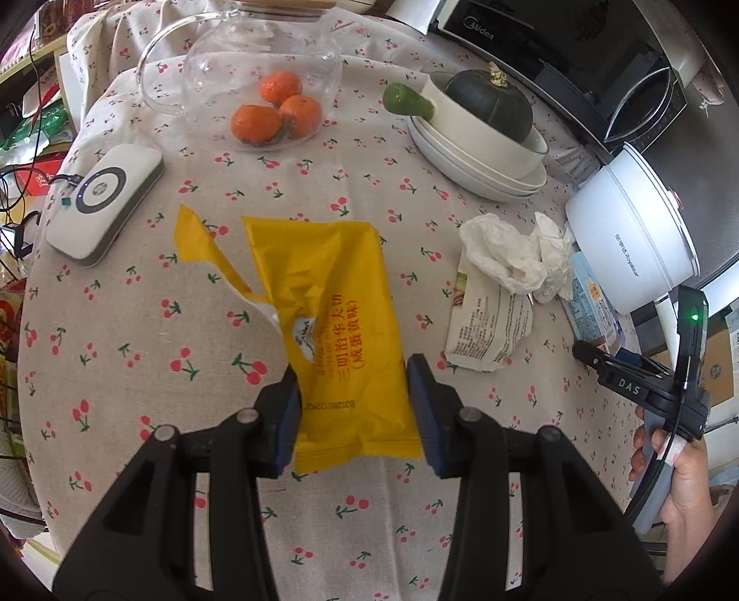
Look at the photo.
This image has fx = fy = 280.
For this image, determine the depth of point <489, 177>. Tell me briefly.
Point <489, 177> sits about 8.8 in away.
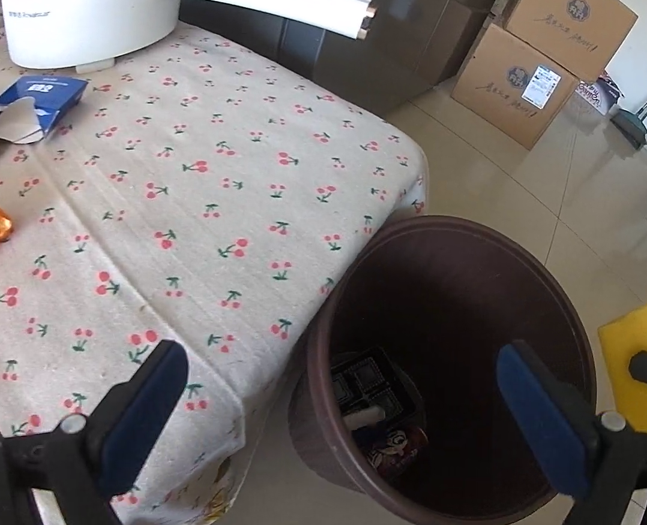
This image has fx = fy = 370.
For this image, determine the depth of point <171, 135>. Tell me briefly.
Point <171, 135> sits about 9.9 in away.
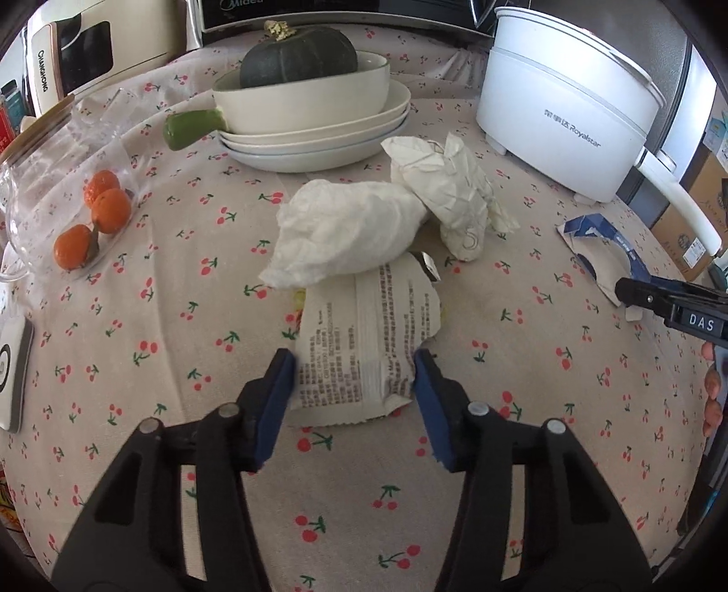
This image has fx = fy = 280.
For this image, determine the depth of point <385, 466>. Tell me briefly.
Point <385, 466> sits about 3.9 in away.
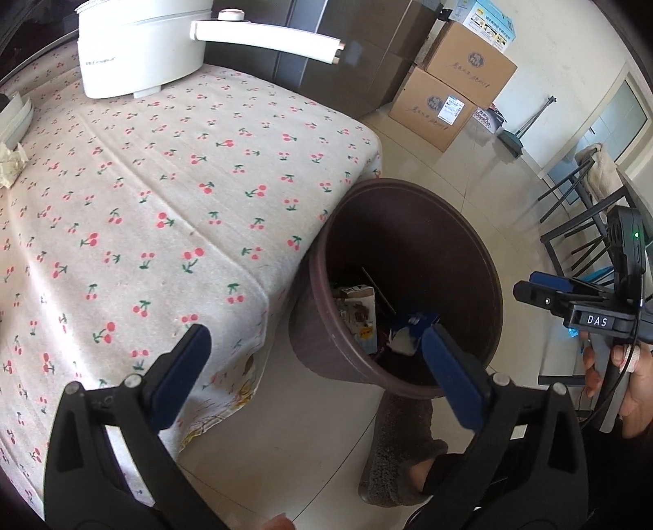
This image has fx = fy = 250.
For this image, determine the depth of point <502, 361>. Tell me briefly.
Point <502, 361> sits about 22.2 in away.
